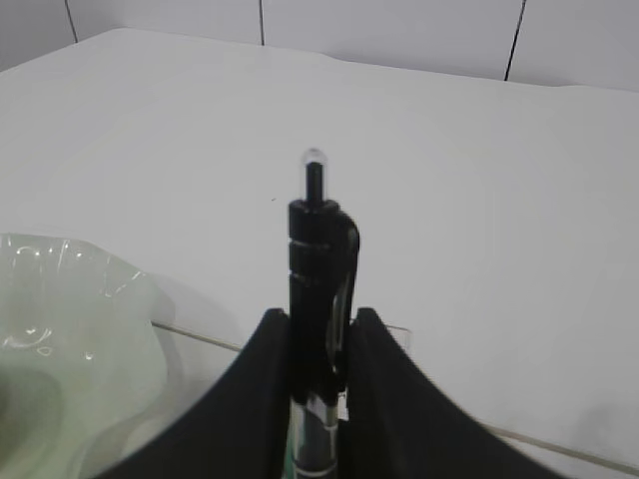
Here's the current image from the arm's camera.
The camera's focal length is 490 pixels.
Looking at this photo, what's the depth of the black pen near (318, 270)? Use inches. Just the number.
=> 4.1
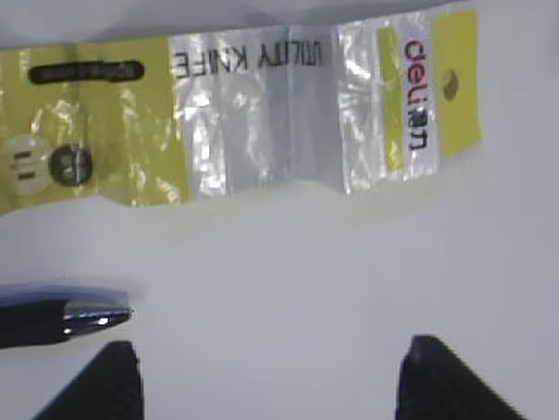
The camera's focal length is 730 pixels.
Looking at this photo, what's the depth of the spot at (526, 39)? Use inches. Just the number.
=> 7.3
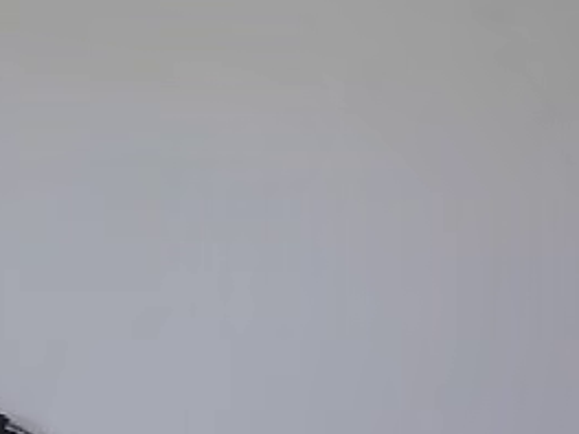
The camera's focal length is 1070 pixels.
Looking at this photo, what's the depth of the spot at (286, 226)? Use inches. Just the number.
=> 15.9
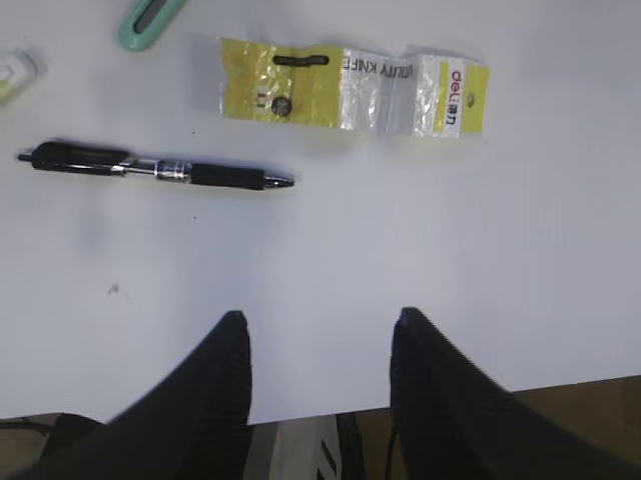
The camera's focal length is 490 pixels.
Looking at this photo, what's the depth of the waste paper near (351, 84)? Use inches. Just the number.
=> 9.5
